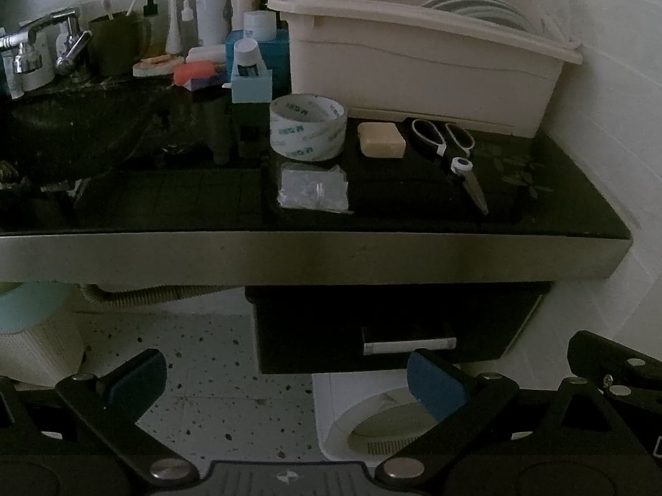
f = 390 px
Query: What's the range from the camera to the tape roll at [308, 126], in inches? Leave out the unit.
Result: 14.6
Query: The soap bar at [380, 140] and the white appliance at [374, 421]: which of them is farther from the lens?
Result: white appliance
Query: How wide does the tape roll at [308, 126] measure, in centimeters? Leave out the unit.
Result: 7.8
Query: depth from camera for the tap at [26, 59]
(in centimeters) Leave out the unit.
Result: 42.0
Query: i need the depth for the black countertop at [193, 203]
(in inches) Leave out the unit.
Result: 13.6
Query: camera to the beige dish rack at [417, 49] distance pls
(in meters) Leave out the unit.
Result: 0.396
